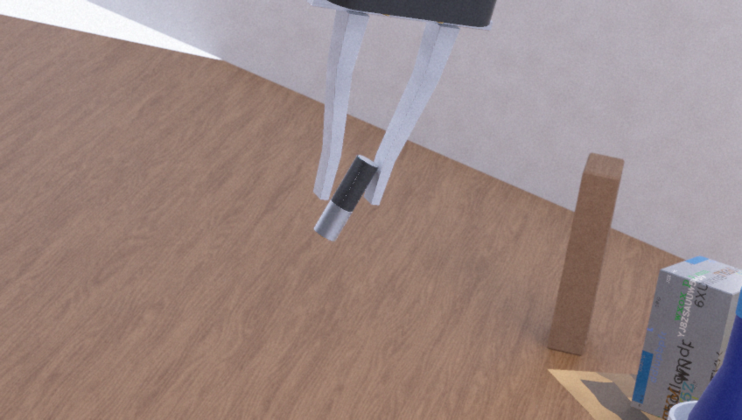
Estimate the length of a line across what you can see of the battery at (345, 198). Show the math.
Real size ≈ 5.2 cm
Edges: (322, 237), (369, 159)
Size in pixels = sqrt((369 - 322)^2 + (237 - 159)^2) = 91 px
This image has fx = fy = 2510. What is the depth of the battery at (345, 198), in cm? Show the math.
Depth = focal length * real size / size in pixels = 2510 * 5.2 / 91 = 143.4 cm
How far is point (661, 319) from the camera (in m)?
2.026
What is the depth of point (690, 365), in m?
2.017
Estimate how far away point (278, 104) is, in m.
6.159
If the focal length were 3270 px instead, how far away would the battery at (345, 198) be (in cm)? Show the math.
Depth = focal length * real size / size in pixels = 3270 * 5.2 / 91 = 186.9 cm
